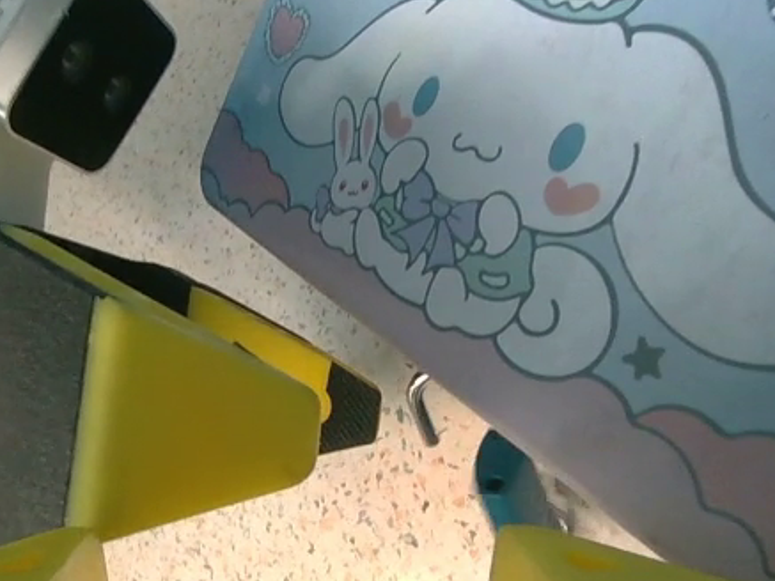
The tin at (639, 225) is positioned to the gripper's right.
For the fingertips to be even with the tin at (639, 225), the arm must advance 1 inch.
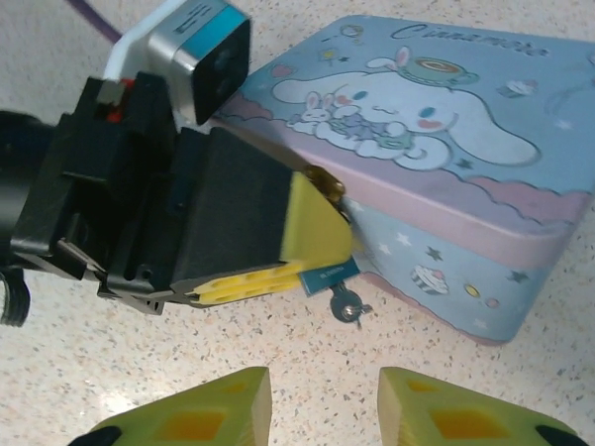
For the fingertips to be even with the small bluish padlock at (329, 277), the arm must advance 3 inches.
